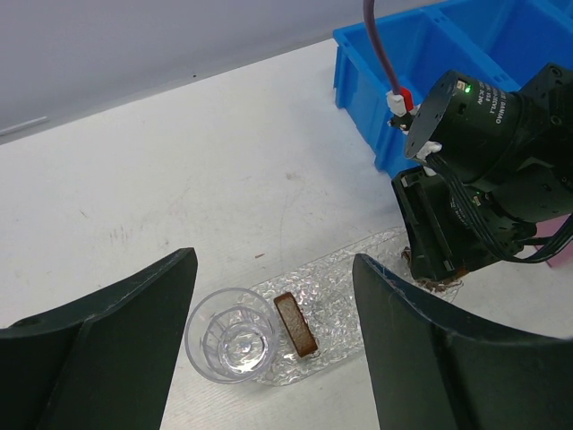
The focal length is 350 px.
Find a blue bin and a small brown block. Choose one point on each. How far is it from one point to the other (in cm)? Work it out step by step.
Blue bin: at (498, 42), depth ~ 57.7 cm
Small brown block: at (301, 336), depth ~ 32.0 cm
Offset in the image plane ~ 52.4 cm
Depth offset = 57.7 - 32.0 = 25.7 cm
Straight-line distance = sqrt(offset in the image plane**2 + depth offset**2) = sqrt(52.4**2 + 25.7**2) = 58.4 cm
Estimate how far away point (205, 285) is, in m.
0.429
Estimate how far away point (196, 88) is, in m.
0.599
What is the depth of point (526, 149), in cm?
18.9
